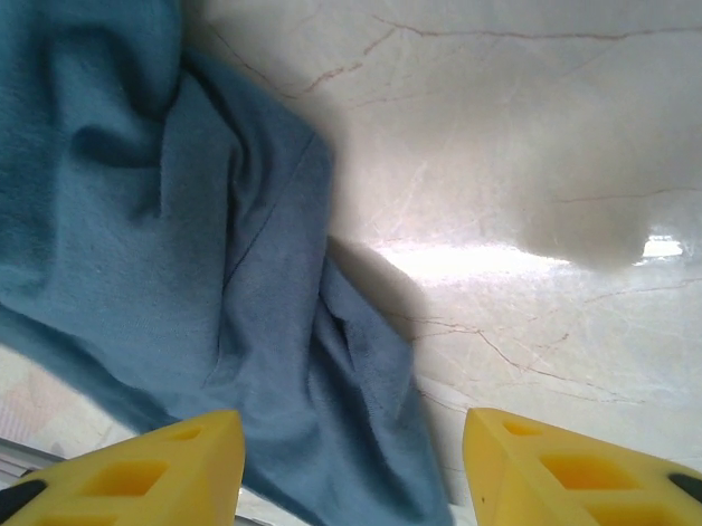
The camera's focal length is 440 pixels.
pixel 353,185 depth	125 millimeters
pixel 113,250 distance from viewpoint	109 millimeters
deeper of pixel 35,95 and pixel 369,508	pixel 369,508
